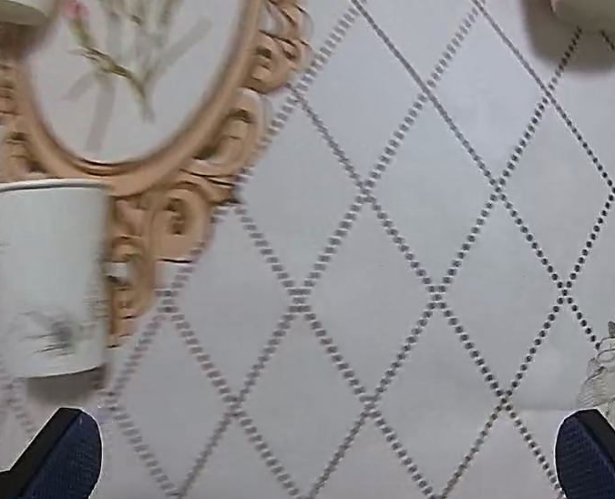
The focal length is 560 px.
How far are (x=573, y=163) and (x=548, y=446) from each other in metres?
0.153

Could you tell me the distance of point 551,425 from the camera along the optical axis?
267mm

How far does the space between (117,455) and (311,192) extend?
0.586ft

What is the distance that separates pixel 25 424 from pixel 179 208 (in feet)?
0.519

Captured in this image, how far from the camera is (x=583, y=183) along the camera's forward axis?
0.278 meters

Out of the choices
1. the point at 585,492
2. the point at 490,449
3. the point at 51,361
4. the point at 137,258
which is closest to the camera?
the point at 585,492

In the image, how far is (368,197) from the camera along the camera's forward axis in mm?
287

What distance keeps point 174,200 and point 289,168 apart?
0.210 feet

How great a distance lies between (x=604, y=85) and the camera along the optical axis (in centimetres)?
28.2

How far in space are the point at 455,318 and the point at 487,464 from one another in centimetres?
8.0

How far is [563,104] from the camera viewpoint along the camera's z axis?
0.929 feet

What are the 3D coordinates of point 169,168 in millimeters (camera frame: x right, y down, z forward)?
(-75, -44, 297)

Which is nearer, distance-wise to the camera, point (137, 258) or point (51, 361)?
point (51, 361)

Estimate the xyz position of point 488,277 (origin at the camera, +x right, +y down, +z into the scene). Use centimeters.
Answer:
(9.3, 1.4, 27.8)

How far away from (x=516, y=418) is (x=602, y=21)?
226 millimetres

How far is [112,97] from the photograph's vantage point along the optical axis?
0.999ft

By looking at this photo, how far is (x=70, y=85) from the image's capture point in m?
0.308

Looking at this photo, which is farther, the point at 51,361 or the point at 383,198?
the point at 383,198

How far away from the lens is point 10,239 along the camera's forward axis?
0.231m

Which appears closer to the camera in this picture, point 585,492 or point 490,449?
point 585,492

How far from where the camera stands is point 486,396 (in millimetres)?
272

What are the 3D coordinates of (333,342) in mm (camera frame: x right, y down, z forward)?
(13, 47, 281)

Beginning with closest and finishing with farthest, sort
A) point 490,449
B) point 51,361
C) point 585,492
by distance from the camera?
1. point 585,492
2. point 51,361
3. point 490,449
